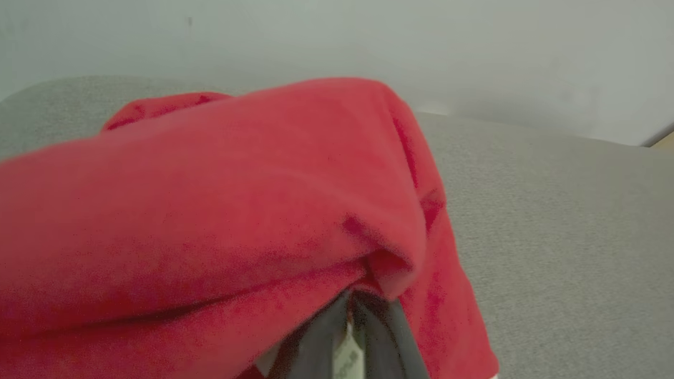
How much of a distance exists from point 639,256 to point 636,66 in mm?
505

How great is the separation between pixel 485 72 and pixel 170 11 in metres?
0.461

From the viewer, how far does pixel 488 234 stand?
0.237m

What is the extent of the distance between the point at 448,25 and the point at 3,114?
49.3 centimetres

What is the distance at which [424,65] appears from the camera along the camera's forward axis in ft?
1.821

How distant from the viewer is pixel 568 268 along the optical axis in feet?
0.774

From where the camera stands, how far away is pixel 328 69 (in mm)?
538

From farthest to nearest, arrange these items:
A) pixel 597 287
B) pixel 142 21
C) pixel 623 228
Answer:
pixel 142 21, pixel 623 228, pixel 597 287

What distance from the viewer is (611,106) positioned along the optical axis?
67.2cm

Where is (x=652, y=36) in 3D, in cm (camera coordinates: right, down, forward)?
(51.1, -24.9, 54.6)

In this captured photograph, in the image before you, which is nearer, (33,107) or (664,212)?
(33,107)

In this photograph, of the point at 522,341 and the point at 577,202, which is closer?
the point at 522,341

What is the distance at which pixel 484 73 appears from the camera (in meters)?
0.581

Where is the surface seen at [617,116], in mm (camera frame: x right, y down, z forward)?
(581, -154, 702)

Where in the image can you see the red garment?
[183,209]

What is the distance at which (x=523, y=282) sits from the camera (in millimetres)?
217

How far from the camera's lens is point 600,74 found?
603 millimetres

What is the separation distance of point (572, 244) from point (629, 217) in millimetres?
97
